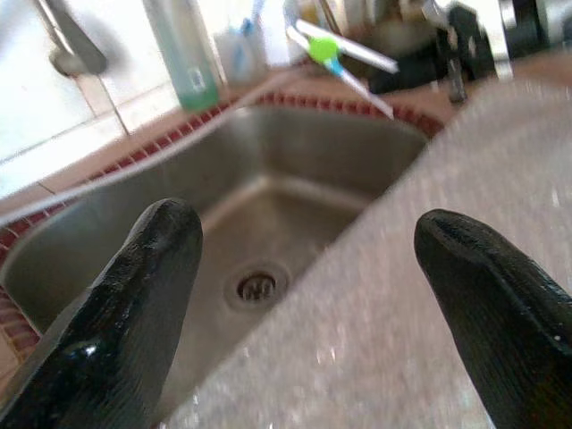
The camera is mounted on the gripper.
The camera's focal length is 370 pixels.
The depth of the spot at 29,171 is 44 cm.
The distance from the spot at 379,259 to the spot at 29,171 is 44 cm.
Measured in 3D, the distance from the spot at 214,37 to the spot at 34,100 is 29 cm.
